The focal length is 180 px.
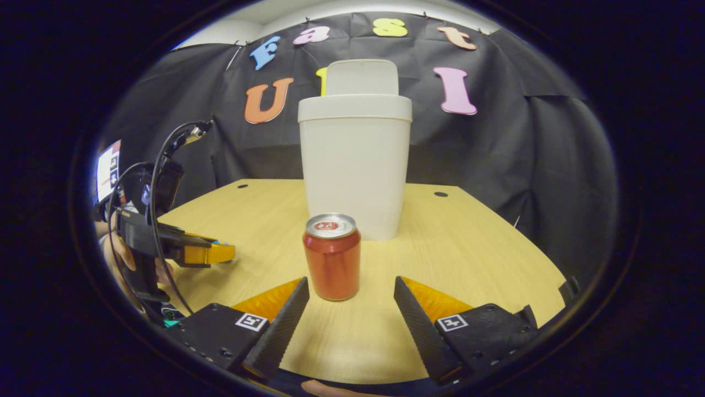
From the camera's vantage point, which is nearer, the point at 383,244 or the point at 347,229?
the point at 347,229

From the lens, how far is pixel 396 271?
0.262 meters

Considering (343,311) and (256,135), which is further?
(256,135)

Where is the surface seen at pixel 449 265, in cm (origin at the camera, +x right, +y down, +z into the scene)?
(16.4, 12.0, 25.8)

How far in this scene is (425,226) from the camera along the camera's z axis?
39.6 centimetres

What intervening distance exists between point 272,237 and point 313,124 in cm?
26.6

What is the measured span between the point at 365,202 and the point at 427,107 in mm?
612

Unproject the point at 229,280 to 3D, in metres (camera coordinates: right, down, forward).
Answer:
(-0.203, 0.140, 0.208)

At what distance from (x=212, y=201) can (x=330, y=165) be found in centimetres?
60.3

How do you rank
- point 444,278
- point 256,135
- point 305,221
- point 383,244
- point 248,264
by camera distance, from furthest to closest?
point 256,135, point 305,221, point 383,244, point 248,264, point 444,278

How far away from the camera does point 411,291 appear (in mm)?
115

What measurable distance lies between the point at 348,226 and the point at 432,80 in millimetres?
816

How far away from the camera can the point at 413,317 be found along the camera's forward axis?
89mm

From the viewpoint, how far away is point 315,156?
0.287 metres

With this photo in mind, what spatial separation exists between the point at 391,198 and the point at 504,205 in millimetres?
772

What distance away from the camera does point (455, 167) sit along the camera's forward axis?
0.679 metres

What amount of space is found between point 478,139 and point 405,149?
603 mm

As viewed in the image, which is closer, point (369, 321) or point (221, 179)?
point (369, 321)

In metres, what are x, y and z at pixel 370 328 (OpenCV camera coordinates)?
(0.019, 0.166, 0.159)

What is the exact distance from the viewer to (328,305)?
7.71 inches

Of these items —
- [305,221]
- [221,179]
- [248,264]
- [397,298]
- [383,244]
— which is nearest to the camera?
[397,298]

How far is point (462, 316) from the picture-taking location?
0.065 meters

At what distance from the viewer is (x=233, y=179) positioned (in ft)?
2.977
